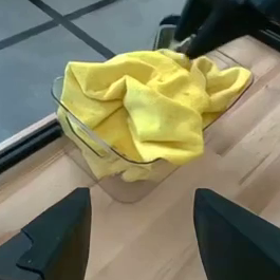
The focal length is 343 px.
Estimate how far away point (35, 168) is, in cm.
47.5
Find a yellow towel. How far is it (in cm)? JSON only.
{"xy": [145, 101], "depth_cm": 40.8}
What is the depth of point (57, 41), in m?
2.106
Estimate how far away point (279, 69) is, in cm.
67.9
